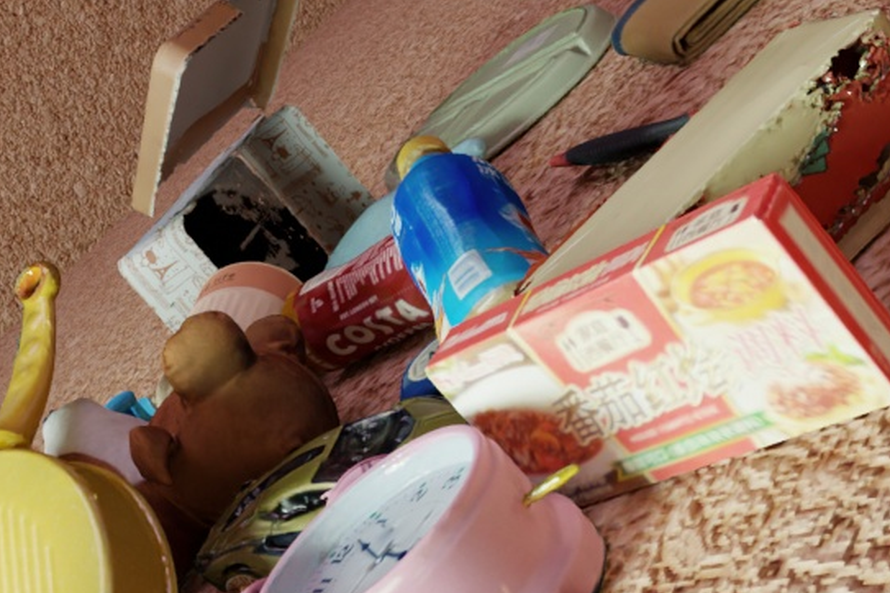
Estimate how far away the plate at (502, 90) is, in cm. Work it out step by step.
Opposite edges: (447, 144), (604, 9)
Physical size ≈ 16.3 cm
Apparent size = √((604 - 447)² + (144 - 9)²) = 207 px
Focal length ≈ 1500 px
Depth = focal length × physical size / apparent size = 1500 × 16.3 / 207 = 118.1 cm
